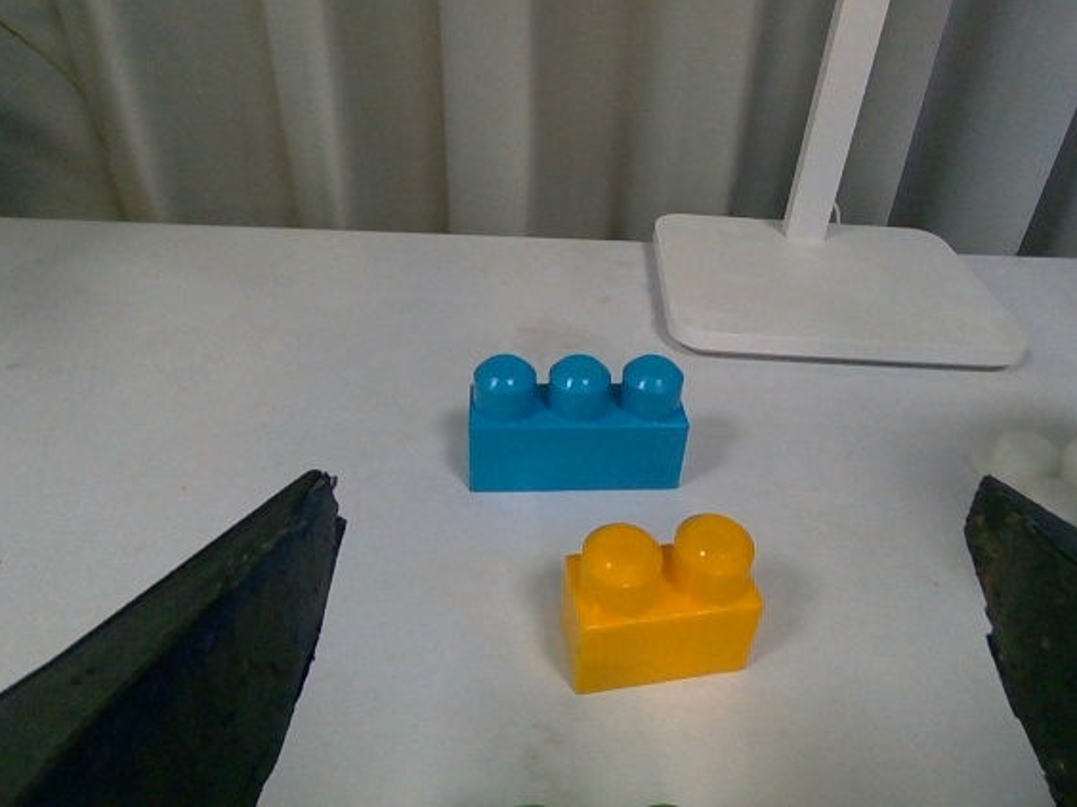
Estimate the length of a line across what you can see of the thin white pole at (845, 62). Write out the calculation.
Physical span ≈ 3.1 cm
Opposite edges: (822, 57), (870, 69)
Span in the image = √((870 - 822)² + (69 - 57)²) = 49 px
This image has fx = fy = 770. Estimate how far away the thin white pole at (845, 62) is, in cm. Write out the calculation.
Distance from the camera = focal length × physical span / span in the image = 770 × 3.1 / 49 = 48.7 cm
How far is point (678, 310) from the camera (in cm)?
46.1
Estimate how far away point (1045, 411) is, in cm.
42.5
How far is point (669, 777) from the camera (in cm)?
24.3
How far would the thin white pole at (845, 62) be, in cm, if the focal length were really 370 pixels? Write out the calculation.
Distance from the camera = focal length × physical span / span in the image = 370 × 3.1 / 49 = 23.4 cm
